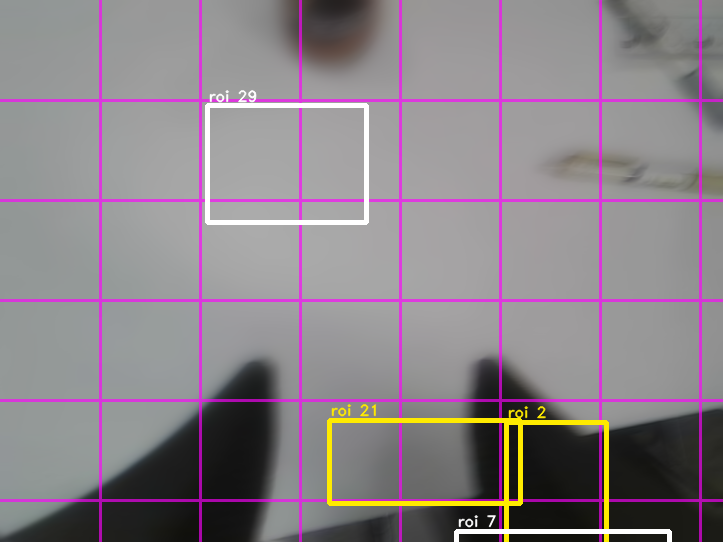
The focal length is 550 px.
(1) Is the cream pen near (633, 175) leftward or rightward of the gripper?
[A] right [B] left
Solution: A
